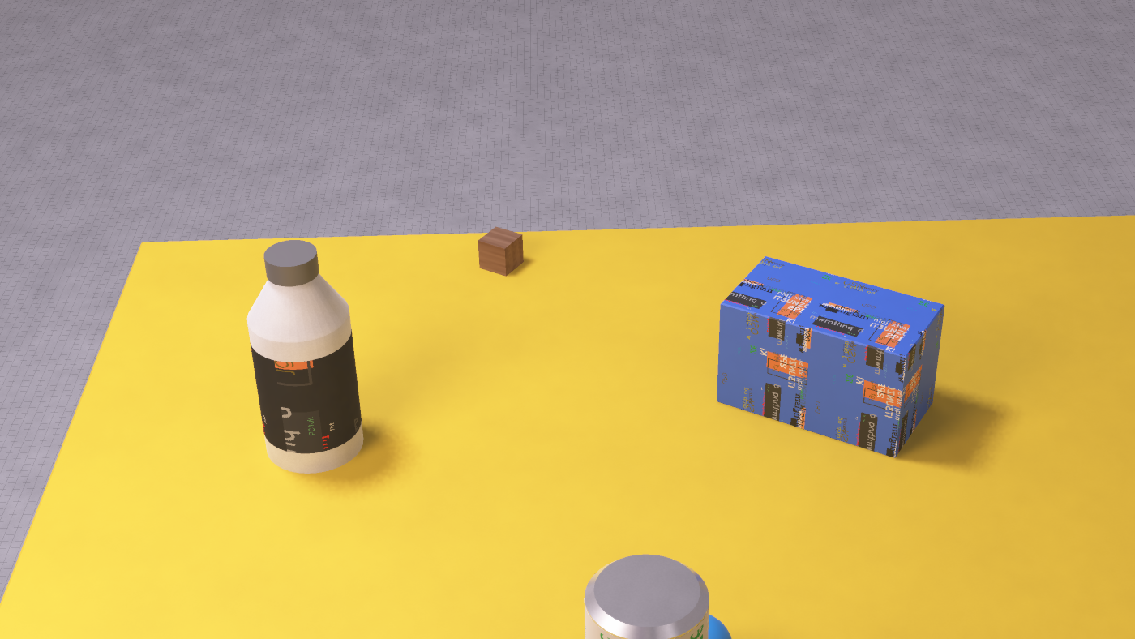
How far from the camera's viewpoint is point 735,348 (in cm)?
100.2

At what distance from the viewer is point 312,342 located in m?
0.931

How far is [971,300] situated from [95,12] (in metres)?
2.496

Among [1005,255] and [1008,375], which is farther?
[1005,255]

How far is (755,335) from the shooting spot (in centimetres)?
99.0

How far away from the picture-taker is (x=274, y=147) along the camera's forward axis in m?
2.721

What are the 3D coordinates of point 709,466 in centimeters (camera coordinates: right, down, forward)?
(8.5, 8.8, 97.8)

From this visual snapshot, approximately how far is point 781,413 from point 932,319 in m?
0.109

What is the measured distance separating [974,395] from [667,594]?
1.344 ft

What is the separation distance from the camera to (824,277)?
101.3 centimetres

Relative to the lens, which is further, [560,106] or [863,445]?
[560,106]

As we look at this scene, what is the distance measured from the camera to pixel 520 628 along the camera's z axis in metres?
0.866

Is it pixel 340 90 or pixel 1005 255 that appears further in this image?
pixel 340 90

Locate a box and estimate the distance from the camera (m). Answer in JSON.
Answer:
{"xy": [828, 354], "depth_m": 0.968}

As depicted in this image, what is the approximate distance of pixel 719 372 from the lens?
3.342 ft

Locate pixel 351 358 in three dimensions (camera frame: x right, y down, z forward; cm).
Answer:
(-12.7, 2.3, 96.3)

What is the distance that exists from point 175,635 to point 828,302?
42.4 cm

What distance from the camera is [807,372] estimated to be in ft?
3.225
